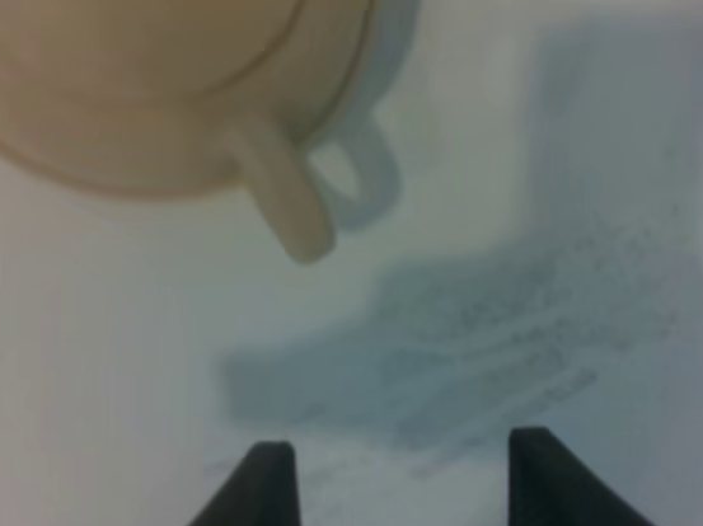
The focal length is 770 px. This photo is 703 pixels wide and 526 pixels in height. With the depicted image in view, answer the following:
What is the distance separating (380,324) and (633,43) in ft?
0.34

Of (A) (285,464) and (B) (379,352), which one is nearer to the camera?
(A) (285,464)

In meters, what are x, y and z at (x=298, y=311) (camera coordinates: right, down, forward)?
(-0.015, 0.014, 0.217)

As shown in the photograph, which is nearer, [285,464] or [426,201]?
[285,464]

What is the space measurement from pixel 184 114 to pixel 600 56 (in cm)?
11.0

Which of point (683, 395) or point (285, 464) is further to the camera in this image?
point (683, 395)

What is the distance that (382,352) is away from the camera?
8.87 inches

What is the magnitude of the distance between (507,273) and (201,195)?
0.294ft

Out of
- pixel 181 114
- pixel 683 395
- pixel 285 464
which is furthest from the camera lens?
pixel 683 395

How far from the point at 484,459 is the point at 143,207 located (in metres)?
0.13

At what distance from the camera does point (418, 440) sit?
23.6 cm

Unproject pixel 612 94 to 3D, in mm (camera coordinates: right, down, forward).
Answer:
(71, -46, 212)

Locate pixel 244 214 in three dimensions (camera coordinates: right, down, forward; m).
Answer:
(-0.028, -0.013, 0.207)

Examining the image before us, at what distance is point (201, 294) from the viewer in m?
0.21

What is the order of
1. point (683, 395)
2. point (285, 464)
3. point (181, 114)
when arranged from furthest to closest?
point (683, 395)
point (181, 114)
point (285, 464)

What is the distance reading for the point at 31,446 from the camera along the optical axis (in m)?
0.21

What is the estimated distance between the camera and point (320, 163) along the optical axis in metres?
0.21

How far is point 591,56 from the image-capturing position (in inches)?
8.18

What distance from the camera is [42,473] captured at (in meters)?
0.22

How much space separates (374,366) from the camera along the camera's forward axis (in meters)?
0.23

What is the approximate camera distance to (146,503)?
0.743 ft

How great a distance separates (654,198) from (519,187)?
1.64 inches

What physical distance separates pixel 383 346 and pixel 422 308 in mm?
16
